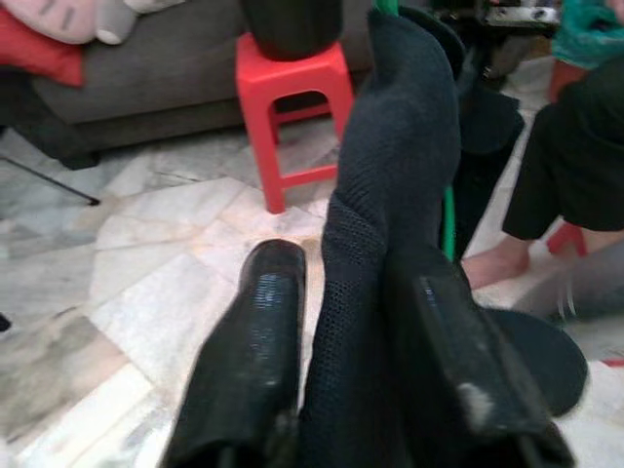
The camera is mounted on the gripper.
The camera sees pixel (565,88) at a depth of 0.560 m.
The z-distance from the camera to pixel (354,164) is 0.097 m.
The Euclidean distance from pixel (203,213) to pixel (201,222) measures 0.039 m.
